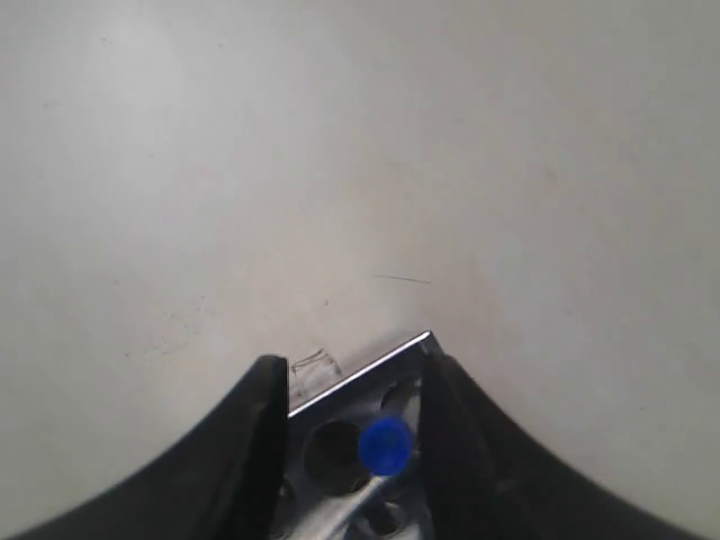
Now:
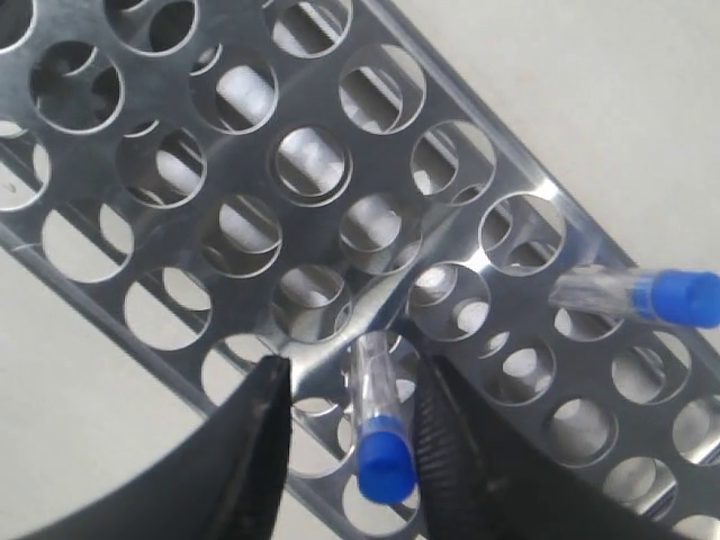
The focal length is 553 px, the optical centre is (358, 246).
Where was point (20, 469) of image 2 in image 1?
out of view
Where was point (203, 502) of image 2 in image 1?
on the gripper
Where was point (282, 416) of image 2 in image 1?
on the gripper
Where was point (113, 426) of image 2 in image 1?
out of view
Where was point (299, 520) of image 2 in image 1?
out of view
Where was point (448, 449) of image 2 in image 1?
on the gripper
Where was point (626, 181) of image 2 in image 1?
out of view
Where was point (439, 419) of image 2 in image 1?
on the gripper
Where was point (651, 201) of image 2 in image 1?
out of view
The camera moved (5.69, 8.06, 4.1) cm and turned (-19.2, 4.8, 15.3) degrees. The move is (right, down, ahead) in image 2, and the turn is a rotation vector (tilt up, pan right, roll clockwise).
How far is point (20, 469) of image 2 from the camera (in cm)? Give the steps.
In image 1: out of view, so can't triangulate
Depth ~ 23.6 cm
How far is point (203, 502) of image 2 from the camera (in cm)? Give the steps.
In image 1: it moves with the camera, so can't triangulate
Depth ~ 6.5 cm
